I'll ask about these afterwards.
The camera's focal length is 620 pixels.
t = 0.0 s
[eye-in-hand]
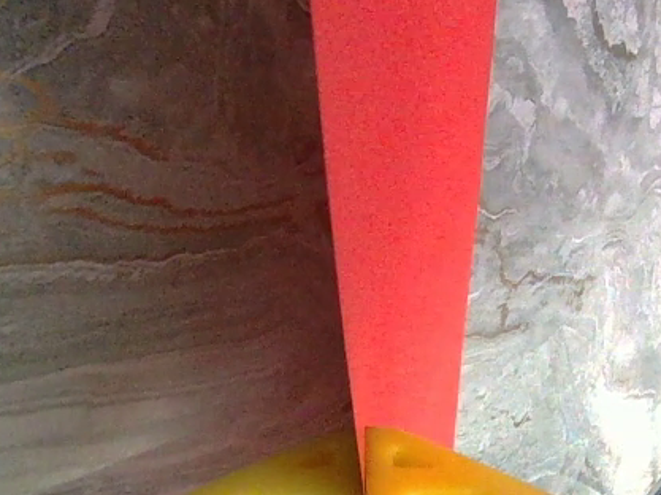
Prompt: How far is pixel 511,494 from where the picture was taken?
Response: 6.9cm

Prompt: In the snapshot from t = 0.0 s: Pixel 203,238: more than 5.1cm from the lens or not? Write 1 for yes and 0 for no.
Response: 1

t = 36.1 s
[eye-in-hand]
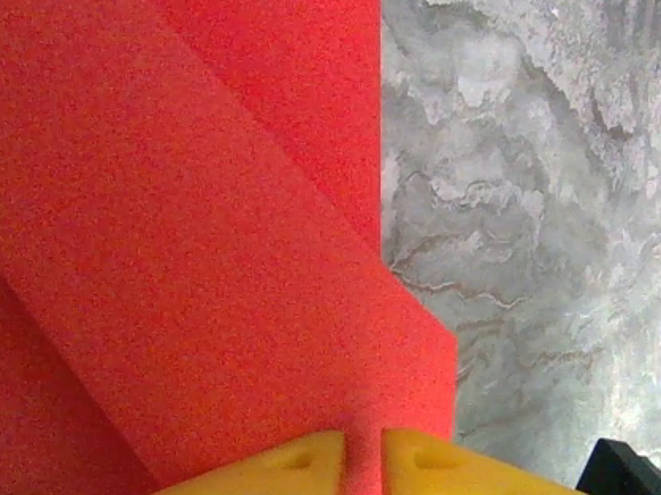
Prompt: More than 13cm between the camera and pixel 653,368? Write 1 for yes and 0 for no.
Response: 1

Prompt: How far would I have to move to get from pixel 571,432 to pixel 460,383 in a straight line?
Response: 9.1cm

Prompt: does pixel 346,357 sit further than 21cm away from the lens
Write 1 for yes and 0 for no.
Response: 0

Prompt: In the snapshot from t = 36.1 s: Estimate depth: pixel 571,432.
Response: 21.8cm

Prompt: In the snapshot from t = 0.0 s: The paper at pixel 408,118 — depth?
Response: 10.1cm

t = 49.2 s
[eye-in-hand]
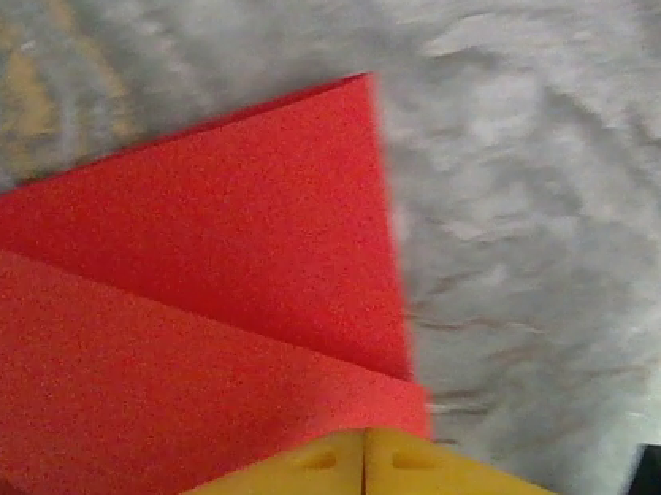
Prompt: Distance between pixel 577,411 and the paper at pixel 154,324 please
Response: 14.7cm

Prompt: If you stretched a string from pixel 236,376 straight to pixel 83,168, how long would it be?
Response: 3.6cm

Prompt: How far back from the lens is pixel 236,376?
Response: 9.1cm

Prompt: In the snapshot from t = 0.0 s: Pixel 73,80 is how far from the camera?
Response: 7.8cm

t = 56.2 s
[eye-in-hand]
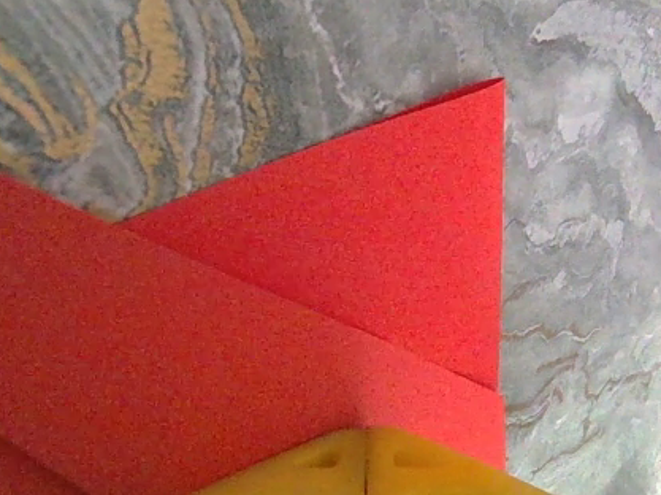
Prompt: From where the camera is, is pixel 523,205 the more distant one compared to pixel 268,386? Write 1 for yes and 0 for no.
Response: 1

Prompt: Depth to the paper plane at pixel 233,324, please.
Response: 7.0cm

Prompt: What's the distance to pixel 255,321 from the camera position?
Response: 7.2cm

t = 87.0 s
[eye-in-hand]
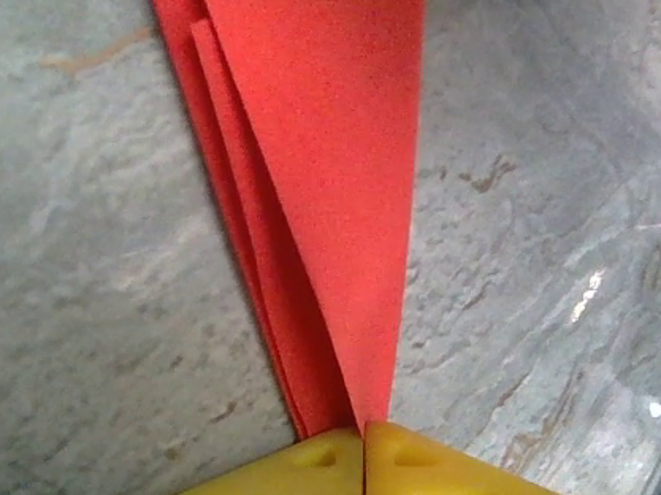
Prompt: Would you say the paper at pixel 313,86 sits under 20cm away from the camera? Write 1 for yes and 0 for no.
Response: 1

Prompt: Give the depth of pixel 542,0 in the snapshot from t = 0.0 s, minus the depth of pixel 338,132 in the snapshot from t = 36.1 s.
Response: 6.1cm

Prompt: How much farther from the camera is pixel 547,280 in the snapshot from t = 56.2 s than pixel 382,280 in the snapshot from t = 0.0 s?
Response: 2.3cm

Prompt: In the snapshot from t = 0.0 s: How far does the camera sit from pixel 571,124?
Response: 17.4cm

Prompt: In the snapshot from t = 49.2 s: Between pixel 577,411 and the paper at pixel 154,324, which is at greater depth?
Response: Pixel 577,411

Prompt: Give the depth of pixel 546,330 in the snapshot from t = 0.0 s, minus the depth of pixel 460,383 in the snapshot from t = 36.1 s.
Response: 5.2cm

